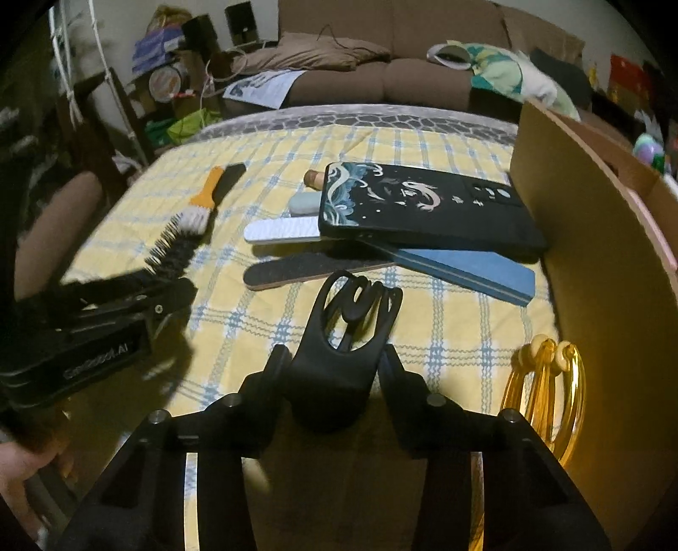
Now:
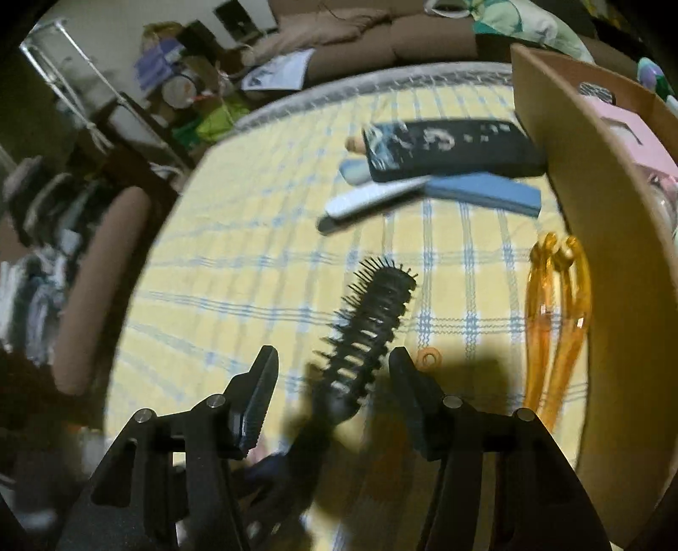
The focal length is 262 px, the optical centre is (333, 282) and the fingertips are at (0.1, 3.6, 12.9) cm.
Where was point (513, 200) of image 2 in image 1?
[500, 283]
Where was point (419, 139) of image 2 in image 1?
[394, 190]
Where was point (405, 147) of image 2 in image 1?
[374, 198]
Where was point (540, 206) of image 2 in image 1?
[533, 294]
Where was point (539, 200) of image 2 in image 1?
[533, 288]
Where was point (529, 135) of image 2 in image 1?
[525, 204]
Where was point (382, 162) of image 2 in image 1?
[336, 215]
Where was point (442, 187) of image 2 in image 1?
[412, 255]
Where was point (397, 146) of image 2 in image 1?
[363, 195]
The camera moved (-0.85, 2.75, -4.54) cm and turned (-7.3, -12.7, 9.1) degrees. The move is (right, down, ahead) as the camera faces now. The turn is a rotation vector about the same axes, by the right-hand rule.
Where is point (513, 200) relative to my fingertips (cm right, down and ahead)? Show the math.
In image 1: (500, 283)
Lens distortion: too large to triangulate
Estimated depth ≈ 14.5 cm
Right of the camera ≈ 12.6 cm
Down from the camera ≈ -5.7 cm
From the fingertips = (right, down, depth) - fingertips = (12.6, -5.7, 14.5) - (0.1, 3.6, 12.9) = (12.5, -9.3, 1.6) cm
Is that point where the fingertips would close? no
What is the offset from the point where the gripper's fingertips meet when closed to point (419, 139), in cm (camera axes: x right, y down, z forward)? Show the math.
In image 1: (394, 190)
Lens distortion: too large to triangulate
Estimated depth ≈ 17.4 cm
Right of the camera ≈ 6.7 cm
Down from the camera ≈ -11.1 cm
From the fingertips = (right, down, depth) - fingertips = (6.7, -11.1, 17.4) - (0.1, 3.6, 12.9) = (6.6, -14.7, 4.5) cm
Is that point where the fingertips would close? no
